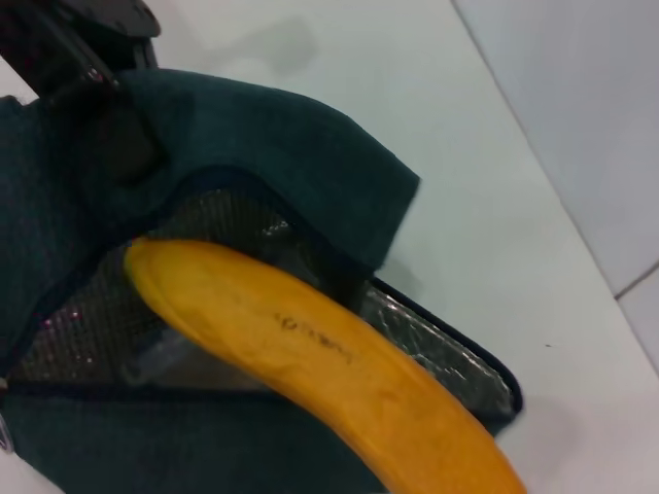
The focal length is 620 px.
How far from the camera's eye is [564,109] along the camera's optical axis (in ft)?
1.554

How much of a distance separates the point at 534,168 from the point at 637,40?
0.146m

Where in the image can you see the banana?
(319, 359)

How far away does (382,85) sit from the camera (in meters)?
0.537

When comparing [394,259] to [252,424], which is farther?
[394,259]

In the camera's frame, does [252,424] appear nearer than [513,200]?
Yes

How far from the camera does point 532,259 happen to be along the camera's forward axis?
1.564 ft

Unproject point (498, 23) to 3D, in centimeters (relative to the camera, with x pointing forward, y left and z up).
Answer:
(52.0, -13.4, 18.7)

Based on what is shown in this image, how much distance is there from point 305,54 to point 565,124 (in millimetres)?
222

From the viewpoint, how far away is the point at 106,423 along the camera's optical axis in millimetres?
261

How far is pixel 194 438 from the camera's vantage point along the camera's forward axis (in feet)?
0.862

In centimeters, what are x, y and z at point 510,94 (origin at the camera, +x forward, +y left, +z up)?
(53.2, -14.7, 13.1)

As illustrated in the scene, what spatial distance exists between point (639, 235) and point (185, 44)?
1.240 feet

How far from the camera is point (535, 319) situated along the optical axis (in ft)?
1.485

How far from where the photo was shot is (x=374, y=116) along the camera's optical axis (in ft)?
1.698

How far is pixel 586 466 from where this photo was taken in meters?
0.408

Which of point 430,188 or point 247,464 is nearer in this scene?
point 247,464

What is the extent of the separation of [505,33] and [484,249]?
0.185 meters

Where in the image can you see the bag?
[258,155]
